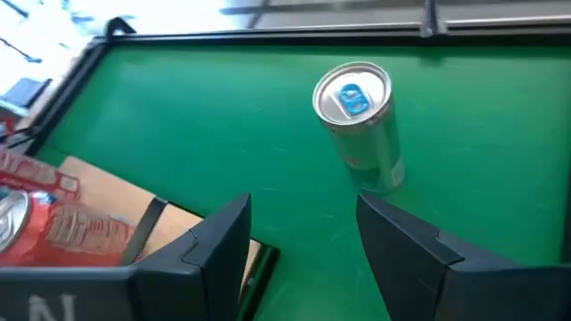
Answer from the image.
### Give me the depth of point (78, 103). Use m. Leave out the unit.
0.660

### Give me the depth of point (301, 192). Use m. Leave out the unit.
0.338

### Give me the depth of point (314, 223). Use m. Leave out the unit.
0.315

